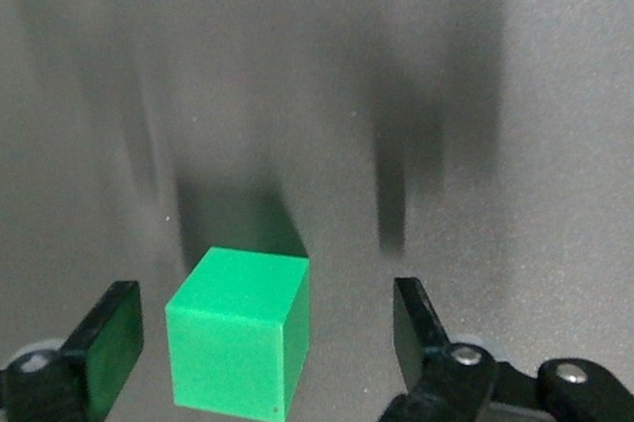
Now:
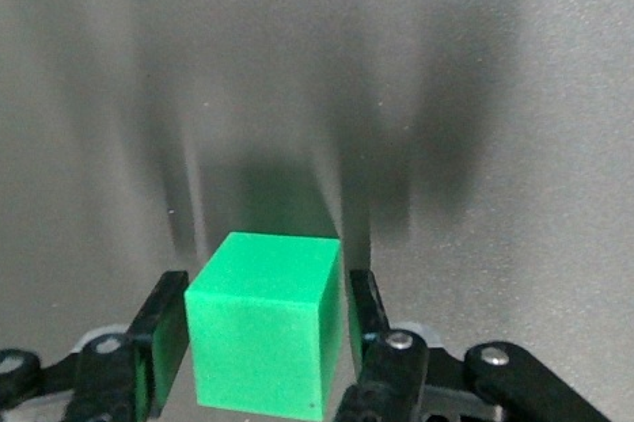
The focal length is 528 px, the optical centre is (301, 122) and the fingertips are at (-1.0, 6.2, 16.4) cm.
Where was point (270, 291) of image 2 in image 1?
[241, 307]
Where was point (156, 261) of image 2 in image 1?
[142, 272]
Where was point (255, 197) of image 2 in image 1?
[233, 213]
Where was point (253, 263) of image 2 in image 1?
[228, 279]
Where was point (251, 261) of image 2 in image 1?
[227, 277]
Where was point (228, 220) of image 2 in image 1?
[208, 235]
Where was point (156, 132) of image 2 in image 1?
[142, 150]
